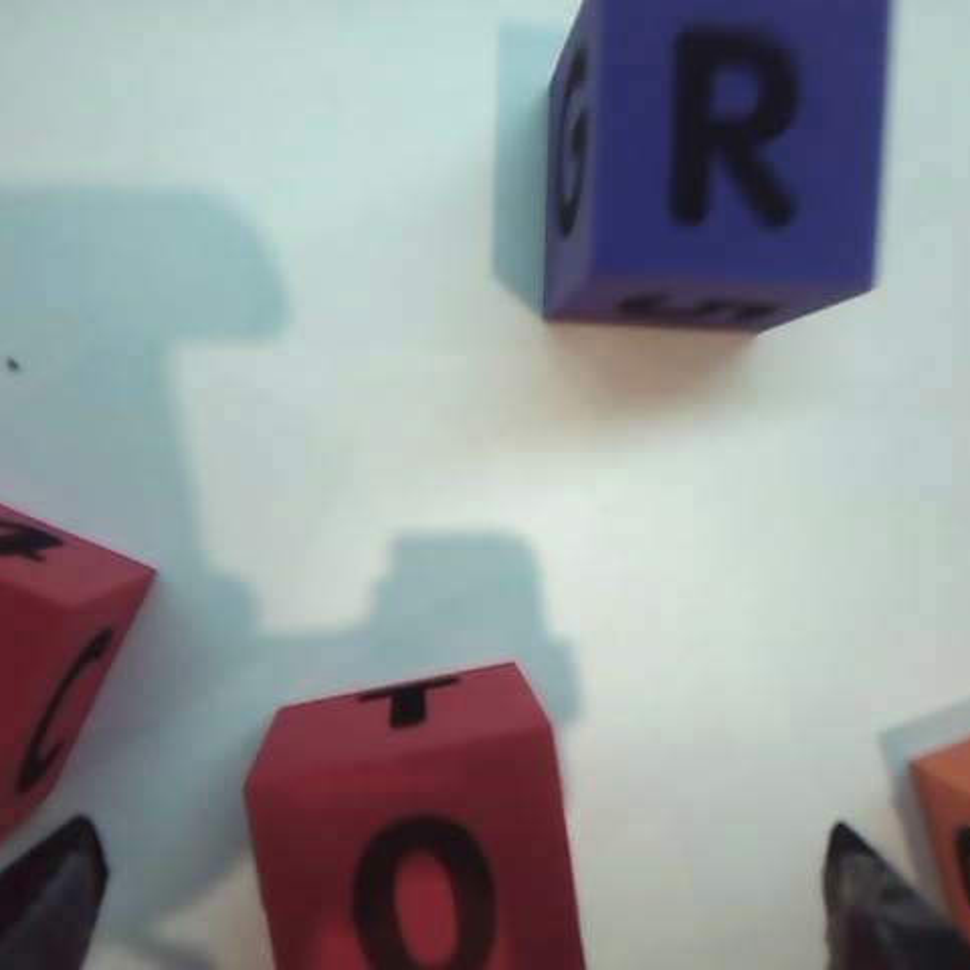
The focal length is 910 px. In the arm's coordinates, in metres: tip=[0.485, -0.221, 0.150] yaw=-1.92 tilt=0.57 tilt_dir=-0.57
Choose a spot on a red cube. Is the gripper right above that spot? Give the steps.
Red cube: at (407, 827)
Spot straight below the gripper: (441, 730)
Error right in the picture ≈ -0.005 m
Error up in the picture ≈ -0.015 m
Picture right, in the arm's axes = (cos(yaw), sin(yaw)) = (cos(-1.92), sin(-1.92)) = (-0.342, -0.940)
Picture up, in the arm's axes = (-sin(yaw), cos(yaw)) = (0.940, -0.342)
Move = error right × picture right + error up × picture up = -0.005 × (-0.342, -0.940) + (-0.015) × (0.940, -0.342) = (-0.012, 0.010) m
Target = tip + move = (0.485, -0.221) + (-0.012, 0.010) = (0.473, -0.211) m
Distance to move = √((-0.012)² + 0.010²) = 0.016 m
Lined up (within 0.02 m)? 0.016 < 0.02, so yes
